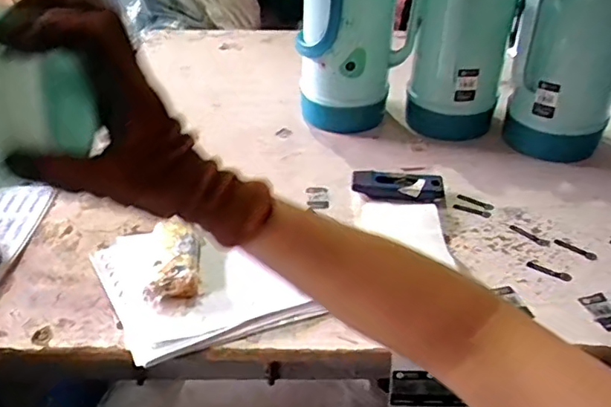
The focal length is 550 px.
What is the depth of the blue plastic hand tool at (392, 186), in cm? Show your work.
Opposite edges: (351, 186), (444, 191)
Physical size across the view: about 13.9 cm
Apparent size = sqrt((444 - 351)^2 + (191 - 186)^2) = 93 px
Distance from the camera = focal length * physical size / apparent size = 550 * 13.9 / 93 = 82.2 cm
